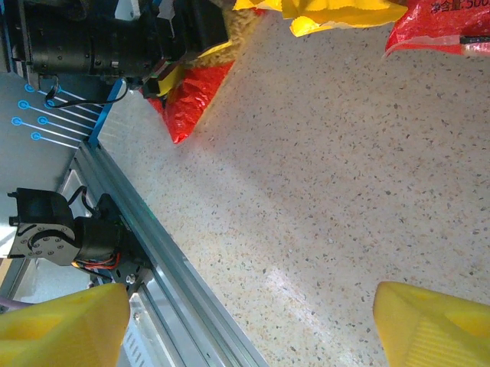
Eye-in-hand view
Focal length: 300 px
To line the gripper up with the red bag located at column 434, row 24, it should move 10.1 centimetres to the right and 8.0 centimetres up.
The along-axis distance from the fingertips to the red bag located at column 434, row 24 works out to 11.7 centimetres.
